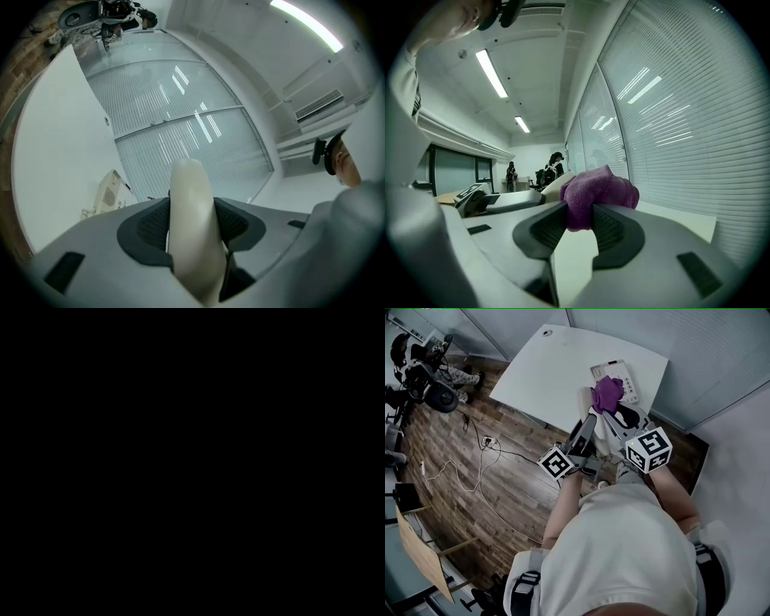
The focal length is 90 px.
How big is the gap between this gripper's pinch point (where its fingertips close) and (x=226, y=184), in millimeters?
796

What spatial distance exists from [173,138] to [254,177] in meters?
1.02

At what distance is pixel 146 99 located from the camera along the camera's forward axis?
0.74 metres

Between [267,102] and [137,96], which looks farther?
[267,102]

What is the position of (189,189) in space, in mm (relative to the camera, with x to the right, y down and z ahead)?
(-4, 41, 96)

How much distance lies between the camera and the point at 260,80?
1.50 metres

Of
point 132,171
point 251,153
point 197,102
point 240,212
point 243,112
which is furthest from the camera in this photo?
point 243,112

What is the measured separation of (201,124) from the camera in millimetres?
868

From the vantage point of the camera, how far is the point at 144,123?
680 millimetres

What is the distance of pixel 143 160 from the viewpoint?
62.9 cm

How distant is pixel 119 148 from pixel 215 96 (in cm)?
120.9

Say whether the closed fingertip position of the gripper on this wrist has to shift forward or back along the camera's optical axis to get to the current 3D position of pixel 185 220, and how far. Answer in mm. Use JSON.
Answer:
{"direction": "back", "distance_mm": 38}

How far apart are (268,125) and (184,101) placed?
5.121 feet

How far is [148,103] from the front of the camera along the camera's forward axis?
73.3 cm

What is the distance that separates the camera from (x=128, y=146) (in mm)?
608

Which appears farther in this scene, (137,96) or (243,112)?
(243,112)

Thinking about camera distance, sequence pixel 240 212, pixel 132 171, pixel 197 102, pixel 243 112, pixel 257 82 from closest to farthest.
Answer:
1. pixel 240 212
2. pixel 132 171
3. pixel 197 102
4. pixel 243 112
5. pixel 257 82

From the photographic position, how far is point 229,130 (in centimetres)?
98.3

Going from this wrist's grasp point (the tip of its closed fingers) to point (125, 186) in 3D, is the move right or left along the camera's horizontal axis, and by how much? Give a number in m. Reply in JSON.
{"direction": "left", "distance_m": 0.285}

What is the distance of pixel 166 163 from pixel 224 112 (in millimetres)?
905

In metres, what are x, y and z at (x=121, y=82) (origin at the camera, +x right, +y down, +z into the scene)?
(-0.778, -0.775, 0.687)

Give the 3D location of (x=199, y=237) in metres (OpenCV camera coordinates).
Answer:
(0.006, 0.073, 0.062)

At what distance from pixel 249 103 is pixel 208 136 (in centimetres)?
115.4

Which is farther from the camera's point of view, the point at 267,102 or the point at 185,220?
the point at 267,102

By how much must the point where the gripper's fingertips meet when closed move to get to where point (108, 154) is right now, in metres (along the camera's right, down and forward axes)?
(-0.472, -0.042, 0.289)

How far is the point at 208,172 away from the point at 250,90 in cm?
197.6

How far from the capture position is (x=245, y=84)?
150.5cm
